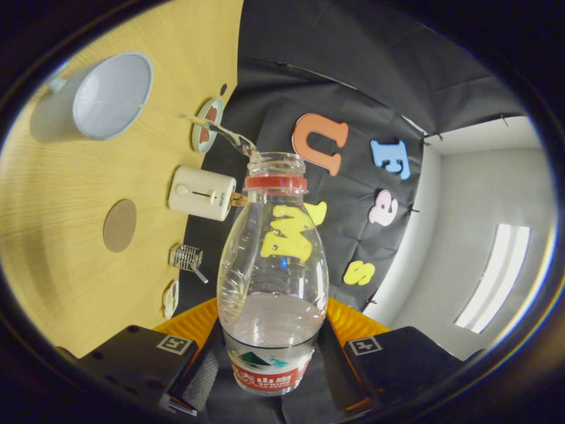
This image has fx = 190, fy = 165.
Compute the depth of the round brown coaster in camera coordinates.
9.3 inches
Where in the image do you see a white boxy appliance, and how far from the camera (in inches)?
(x=202, y=193), 18.0 inches
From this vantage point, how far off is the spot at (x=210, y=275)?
32.6 inches
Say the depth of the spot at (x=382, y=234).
45.6 inches
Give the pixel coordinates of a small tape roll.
I don't see a small tape roll.
